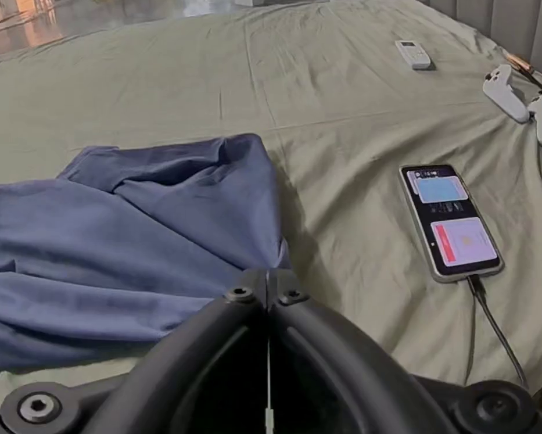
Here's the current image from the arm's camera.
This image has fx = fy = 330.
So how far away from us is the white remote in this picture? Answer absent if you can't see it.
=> 22.1 inches
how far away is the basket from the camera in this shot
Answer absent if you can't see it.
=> absent
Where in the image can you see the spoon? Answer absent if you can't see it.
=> absent
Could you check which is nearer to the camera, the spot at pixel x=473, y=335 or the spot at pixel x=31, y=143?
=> the spot at pixel x=473, y=335
